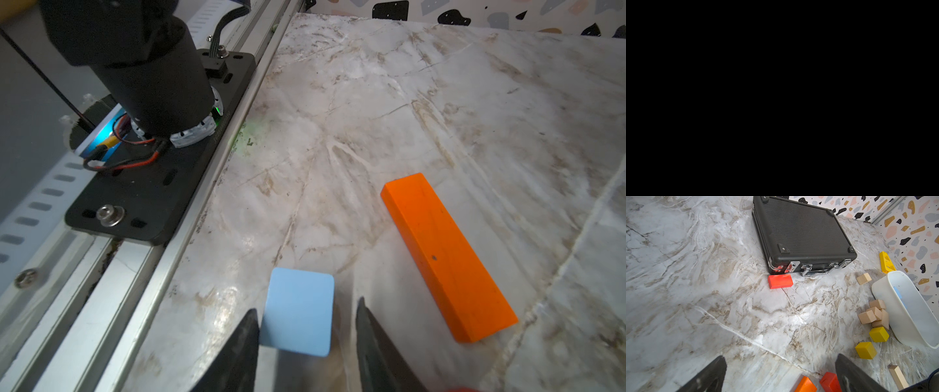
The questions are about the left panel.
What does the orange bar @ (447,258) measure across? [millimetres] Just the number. 31
